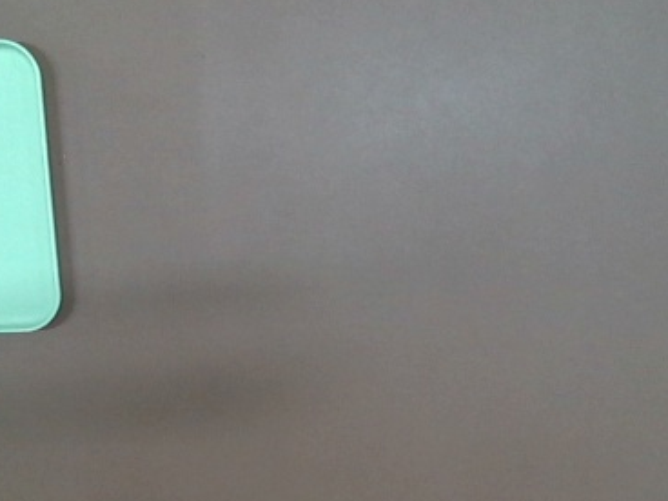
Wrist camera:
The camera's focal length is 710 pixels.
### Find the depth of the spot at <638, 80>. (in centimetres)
About 64.4 cm.

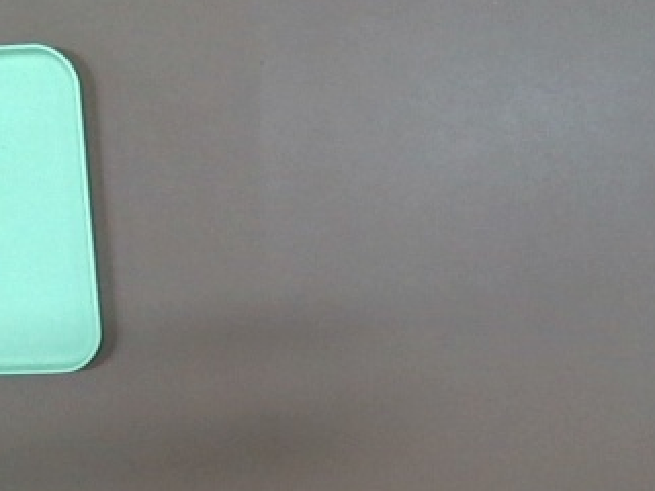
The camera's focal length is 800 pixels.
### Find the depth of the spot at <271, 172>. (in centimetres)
About 65.3 cm.

